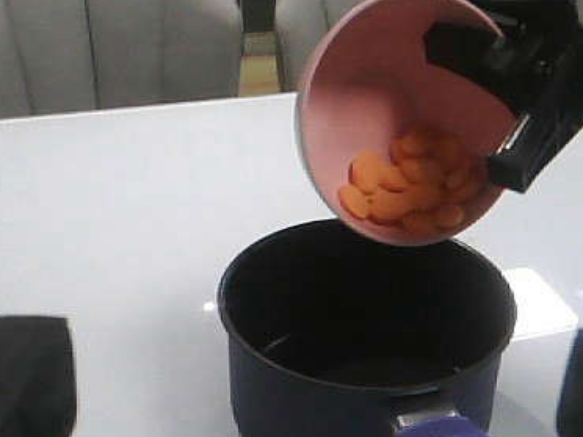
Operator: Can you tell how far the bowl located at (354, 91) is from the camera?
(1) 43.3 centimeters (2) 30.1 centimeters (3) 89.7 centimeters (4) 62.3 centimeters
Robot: 1
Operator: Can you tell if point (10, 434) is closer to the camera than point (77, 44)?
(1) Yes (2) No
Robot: 1
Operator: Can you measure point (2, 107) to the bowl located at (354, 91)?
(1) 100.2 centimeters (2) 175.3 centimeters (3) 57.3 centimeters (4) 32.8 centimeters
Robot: 1
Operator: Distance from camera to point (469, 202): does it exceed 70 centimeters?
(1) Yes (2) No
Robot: 2
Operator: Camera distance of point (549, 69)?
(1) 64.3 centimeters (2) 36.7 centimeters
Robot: 2
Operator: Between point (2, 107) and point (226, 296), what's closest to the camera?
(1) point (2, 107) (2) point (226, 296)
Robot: 2
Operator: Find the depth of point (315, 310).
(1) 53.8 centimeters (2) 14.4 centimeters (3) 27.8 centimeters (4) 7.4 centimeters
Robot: 1
